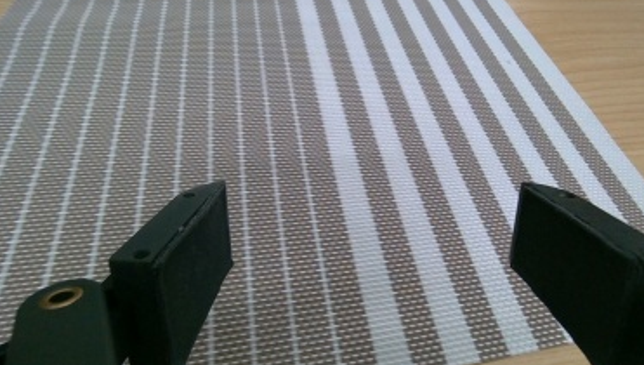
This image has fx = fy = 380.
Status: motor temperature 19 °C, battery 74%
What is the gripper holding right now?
Nothing, it's empty
How far into the scene is the placemat at 318,148, counting from the camera? Report lengths in centimeters.
approximately 16.6cm
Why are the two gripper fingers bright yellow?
The gripper fingers aren't yellow; they are black or very dark.
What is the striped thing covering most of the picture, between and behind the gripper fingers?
A woven placemat
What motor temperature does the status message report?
19 °C
